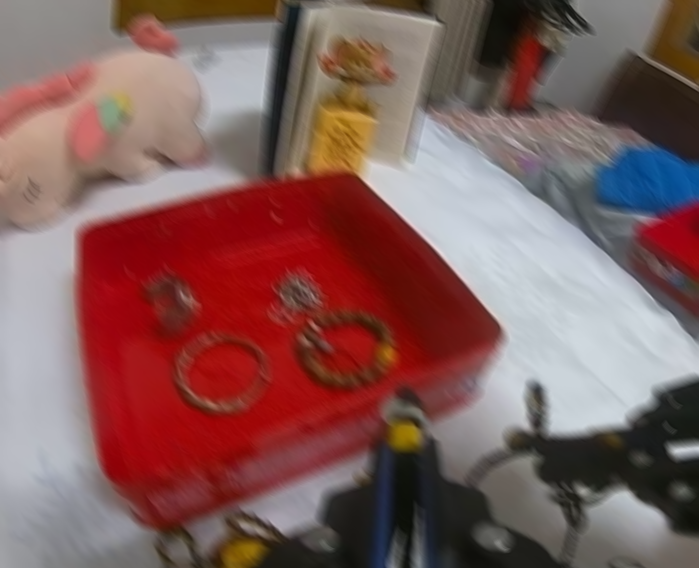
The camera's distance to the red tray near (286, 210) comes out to 40.9 centimetres.
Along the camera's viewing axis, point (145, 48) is 43.8 centimetres out.
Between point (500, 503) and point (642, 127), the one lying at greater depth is point (642, 127).
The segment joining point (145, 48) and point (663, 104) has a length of 263.3 centimetres.
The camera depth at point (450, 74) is 215.4 centimetres.
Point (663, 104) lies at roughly 195.3 centimetres from the camera.
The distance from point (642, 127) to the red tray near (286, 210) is 259.0 centimetres.
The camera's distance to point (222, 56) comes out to 100.1 centimetres.
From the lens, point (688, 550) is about 21.5 centimetres away.
